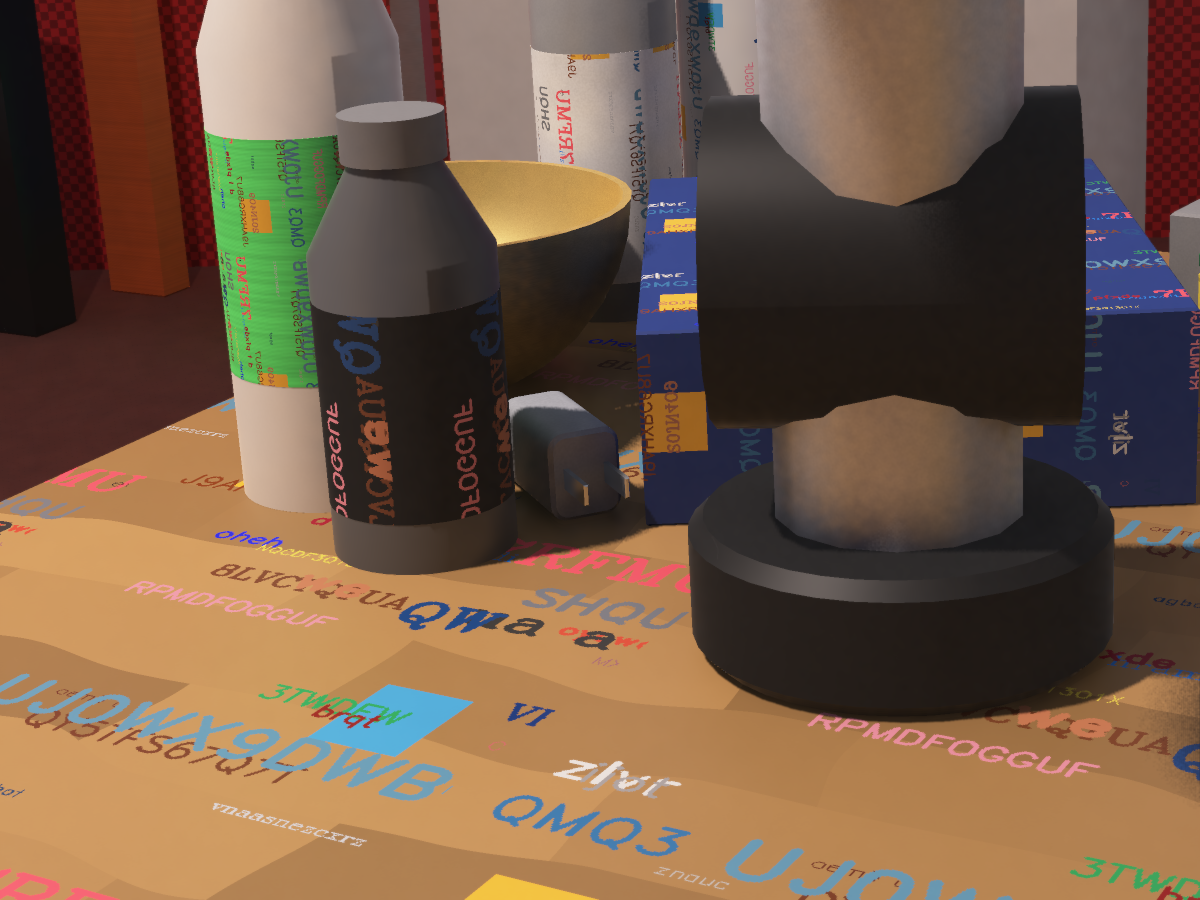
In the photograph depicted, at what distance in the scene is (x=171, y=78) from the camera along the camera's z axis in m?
4.258

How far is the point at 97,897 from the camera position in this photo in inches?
20.39

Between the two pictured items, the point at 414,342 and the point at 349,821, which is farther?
the point at 414,342

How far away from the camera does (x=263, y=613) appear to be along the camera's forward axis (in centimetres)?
66.4

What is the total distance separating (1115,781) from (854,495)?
93 millimetres

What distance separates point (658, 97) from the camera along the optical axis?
2.952 feet

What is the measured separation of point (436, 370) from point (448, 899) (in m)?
0.197

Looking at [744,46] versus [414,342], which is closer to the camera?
[414,342]

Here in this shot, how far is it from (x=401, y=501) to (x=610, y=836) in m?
0.173

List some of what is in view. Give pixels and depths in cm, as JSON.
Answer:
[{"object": "plug", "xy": [565, 456], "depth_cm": 71.2}]

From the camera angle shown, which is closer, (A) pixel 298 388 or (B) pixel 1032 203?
(B) pixel 1032 203

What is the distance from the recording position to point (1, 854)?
53.9 cm

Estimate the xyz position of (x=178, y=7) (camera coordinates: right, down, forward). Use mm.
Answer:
(-732, -768, 4215)

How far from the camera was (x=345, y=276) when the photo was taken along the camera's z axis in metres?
0.661

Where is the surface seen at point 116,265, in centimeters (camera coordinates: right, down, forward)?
(-83.7, -31.9, 420.3)

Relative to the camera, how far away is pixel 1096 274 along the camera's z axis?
722 mm

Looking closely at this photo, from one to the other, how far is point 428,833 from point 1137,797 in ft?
0.513

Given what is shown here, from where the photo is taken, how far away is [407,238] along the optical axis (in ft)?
2.159
